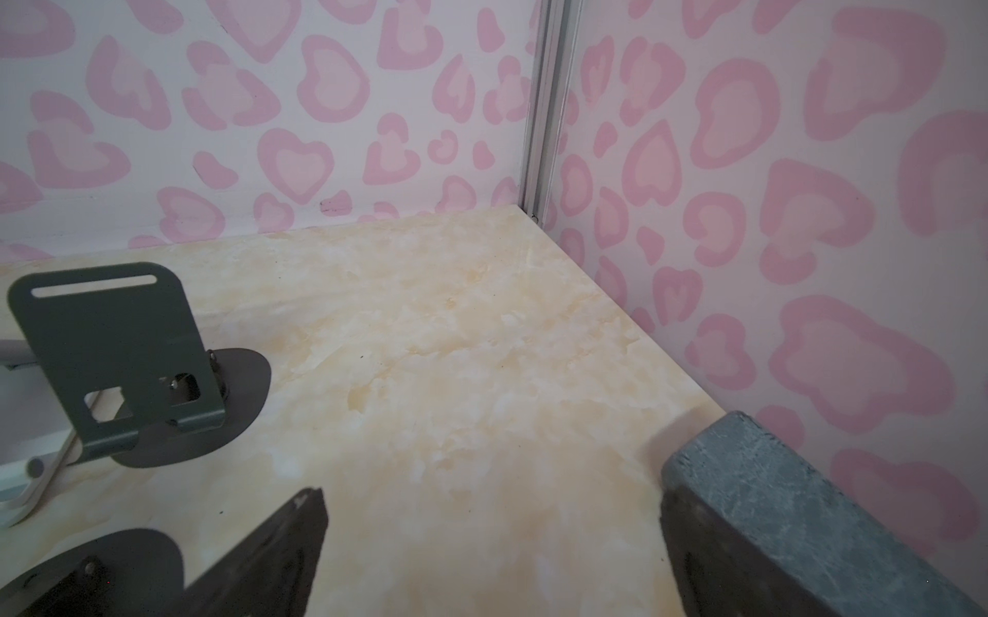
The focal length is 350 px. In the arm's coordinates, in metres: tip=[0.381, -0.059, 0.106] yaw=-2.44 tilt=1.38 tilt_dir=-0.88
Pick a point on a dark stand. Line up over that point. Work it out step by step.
Dark stand: pixel (117, 358)
Where the gripper would land: below the picture
Error right in the picture ≈ -0.181 m
Error up in the picture ≈ 0.073 m
Picture right, in the arm's axes = (cos(yaw), sin(yaw)) = (cos(-2.44), sin(-2.44)) = (-0.764, -0.645)
Picture up, in the arm's axes = (-sin(yaw), cos(yaw)) = (0.645, -0.764)
Move = error right · picture right + error up · picture up = -0.181 · (-0.764, -0.645) + 0.073 · (0.645, -0.764) = (0.185, 0.061) m
Goal = tip + move = (0.381, -0.059) + (0.185, 0.061) = (0.566, 0.002) m
Distance to move = √(0.185² + 0.061²) = 0.195 m
Already lined up (within 0.02 m)? 0.195 ≥ 0.02, so no
